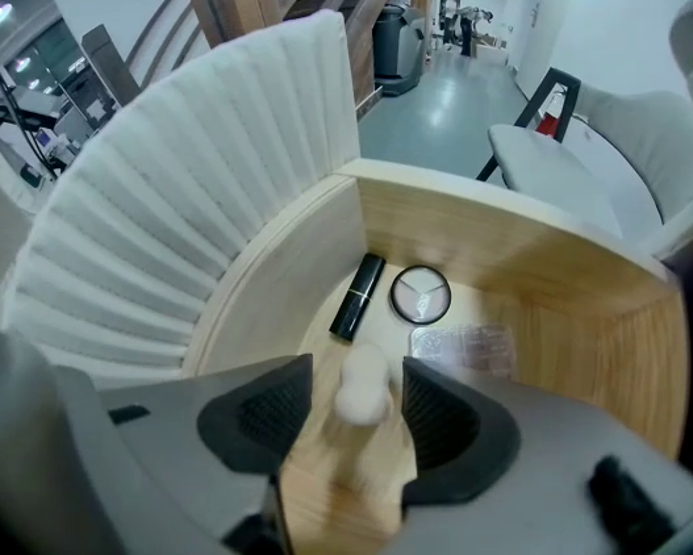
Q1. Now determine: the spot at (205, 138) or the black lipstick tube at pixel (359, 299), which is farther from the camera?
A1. black lipstick tube at pixel (359, 299)

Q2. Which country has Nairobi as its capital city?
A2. Nairobi is the capital of Kenya.

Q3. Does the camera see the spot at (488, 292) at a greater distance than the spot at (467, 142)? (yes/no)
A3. no

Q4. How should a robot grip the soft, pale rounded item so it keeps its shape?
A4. Gently, with light pressure

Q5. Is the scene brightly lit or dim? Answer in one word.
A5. Bright

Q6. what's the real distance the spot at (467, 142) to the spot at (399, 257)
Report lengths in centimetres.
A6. 135.2

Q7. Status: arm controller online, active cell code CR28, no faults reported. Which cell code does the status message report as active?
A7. CR28

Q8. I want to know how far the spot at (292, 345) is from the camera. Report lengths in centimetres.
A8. 15.6

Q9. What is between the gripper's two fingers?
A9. A pale, rounded, sponge-like object is between the fingers.

